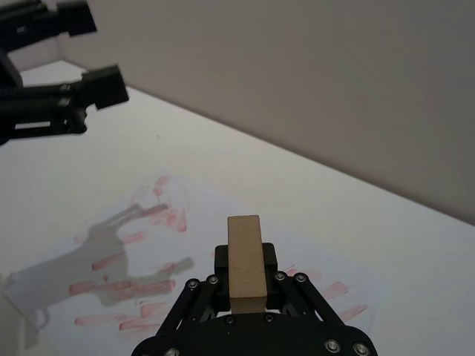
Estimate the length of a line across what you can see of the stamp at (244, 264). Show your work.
True size ≈ 1.8 cm
Edges: (228, 265), (264, 263)
Apparent size = √((264 - 228)² + (265 - 263)²) = 36 px
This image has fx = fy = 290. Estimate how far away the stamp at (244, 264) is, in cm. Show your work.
Distance = focal length · true size / apparent size = 290 · 1.8 / 36 = 14.5 cm
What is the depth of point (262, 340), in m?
0.10
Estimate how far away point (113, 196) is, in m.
0.35
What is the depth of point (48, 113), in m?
0.19
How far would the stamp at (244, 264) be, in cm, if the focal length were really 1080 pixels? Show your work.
Distance = focal length · true size / apparent size = 1080 · 1.8 / 36 = 54.0 cm
